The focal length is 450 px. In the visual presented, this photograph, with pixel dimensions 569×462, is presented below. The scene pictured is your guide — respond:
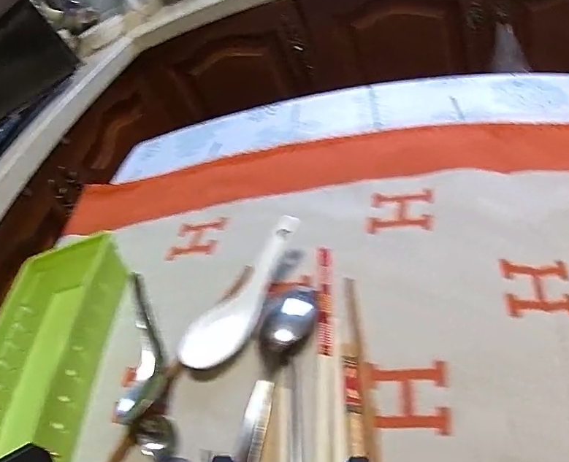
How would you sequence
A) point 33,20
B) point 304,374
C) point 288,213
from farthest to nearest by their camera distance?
point 33,20 > point 288,213 > point 304,374

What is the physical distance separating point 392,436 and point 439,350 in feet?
0.188

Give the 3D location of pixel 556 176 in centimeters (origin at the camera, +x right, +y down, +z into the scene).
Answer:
(21.3, -5.6, 31.0)

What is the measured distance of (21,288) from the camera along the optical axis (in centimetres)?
37.9

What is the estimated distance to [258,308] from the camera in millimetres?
294

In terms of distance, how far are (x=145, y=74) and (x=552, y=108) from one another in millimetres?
824

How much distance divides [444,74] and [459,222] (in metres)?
0.707

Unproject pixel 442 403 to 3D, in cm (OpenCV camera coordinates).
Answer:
(8.4, 8.8, 21.1)

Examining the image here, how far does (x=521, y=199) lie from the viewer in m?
0.302

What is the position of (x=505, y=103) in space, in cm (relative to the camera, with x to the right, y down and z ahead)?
(22.3, -14.7, 41.6)

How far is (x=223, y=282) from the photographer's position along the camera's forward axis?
33.6cm

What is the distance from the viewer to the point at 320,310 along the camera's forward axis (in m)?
0.283

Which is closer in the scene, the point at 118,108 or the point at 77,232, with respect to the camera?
the point at 77,232

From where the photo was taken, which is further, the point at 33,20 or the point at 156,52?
the point at 156,52

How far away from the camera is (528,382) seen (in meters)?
0.202

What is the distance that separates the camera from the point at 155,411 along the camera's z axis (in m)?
0.267

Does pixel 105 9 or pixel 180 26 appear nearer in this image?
pixel 180 26

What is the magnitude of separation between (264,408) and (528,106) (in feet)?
1.277

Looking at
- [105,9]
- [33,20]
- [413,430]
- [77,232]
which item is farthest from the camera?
[105,9]

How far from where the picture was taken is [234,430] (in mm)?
240

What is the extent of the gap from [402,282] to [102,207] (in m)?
0.366

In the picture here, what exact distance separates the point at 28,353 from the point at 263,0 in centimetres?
76.6

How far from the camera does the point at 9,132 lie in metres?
0.717
